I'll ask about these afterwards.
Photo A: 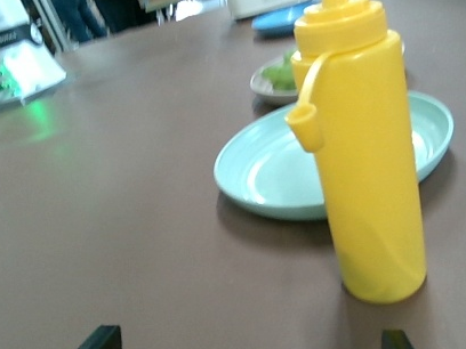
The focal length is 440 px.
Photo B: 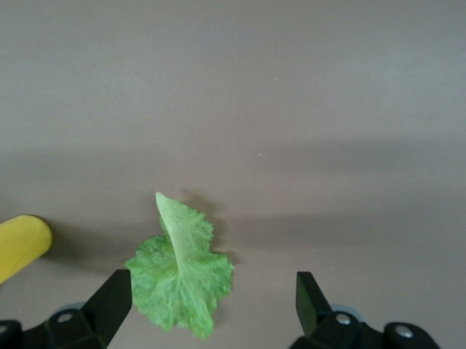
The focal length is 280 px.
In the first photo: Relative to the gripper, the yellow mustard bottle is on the right.
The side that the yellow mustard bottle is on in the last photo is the left.
